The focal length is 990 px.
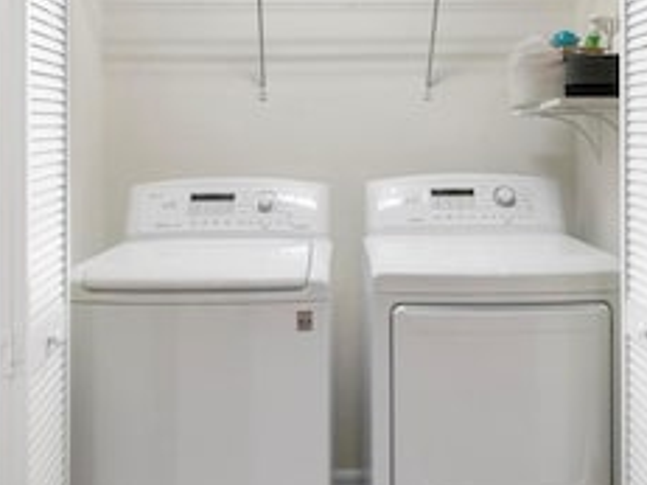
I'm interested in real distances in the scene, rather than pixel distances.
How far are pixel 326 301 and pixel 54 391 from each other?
657mm

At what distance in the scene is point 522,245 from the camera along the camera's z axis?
9.45ft

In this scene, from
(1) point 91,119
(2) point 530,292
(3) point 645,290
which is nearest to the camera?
(3) point 645,290

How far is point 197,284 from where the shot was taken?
238 centimetres

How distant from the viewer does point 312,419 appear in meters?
2.46

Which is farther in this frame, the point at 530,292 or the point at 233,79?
the point at 233,79

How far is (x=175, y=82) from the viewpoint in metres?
3.43

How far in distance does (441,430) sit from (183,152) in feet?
4.73

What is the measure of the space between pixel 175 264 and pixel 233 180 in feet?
2.07

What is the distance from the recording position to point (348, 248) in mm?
3477

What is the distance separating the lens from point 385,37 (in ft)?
11.2

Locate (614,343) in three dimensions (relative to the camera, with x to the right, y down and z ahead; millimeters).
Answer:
(738, 251, 2516)

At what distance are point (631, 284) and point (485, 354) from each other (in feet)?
1.48

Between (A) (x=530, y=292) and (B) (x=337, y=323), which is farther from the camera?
(B) (x=337, y=323)

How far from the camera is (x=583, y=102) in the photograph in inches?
104

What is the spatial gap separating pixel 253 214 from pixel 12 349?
1.29 meters

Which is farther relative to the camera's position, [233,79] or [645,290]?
[233,79]

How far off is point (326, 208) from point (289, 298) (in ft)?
2.52

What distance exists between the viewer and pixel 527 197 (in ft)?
10.3

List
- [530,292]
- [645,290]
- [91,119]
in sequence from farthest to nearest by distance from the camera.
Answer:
1. [91,119]
2. [530,292]
3. [645,290]

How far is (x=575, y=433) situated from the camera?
2530 mm

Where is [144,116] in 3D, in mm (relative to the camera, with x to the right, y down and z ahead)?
(-627, -447, 3448)

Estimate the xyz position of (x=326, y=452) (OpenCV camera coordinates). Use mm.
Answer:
(8, 508, 2470)
